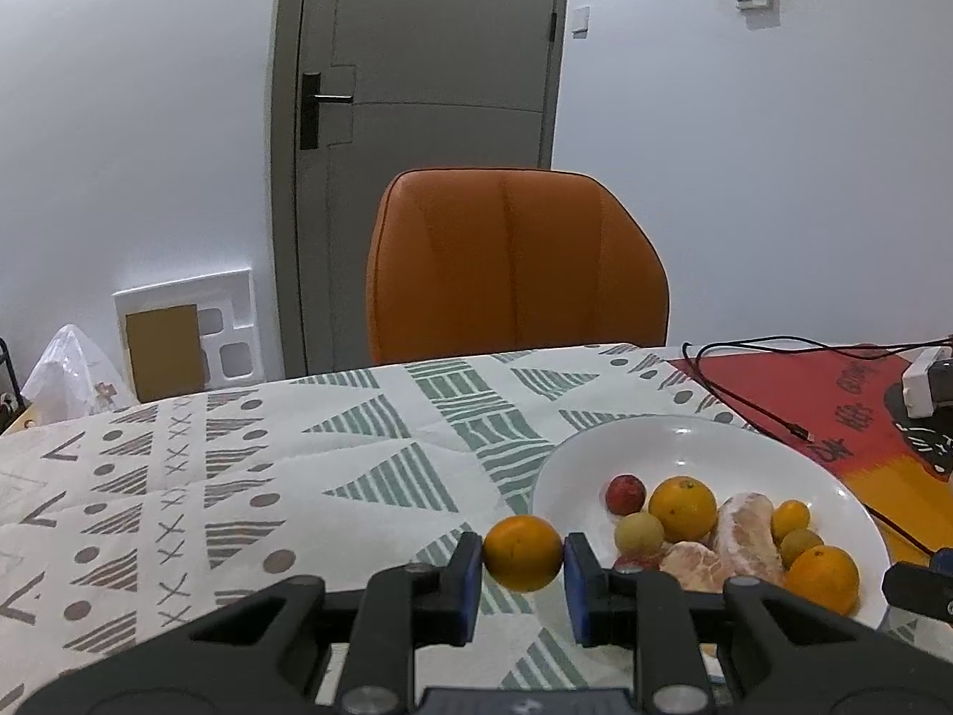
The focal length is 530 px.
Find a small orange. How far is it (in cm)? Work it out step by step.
Position in the image: (522, 547)
Edges: (522, 515), (522, 592)
Size in the image = 592 - 515 = 77 px
Actual size: about 2.1 cm
Distance = focal length * actual size / size in the image = 530 * 2.1 / 77 = 14.5 cm
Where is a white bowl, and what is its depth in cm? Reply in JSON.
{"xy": [731, 460], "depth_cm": 33.0}
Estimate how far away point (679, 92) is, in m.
1.015
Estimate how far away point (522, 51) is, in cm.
136.2
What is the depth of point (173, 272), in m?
1.258
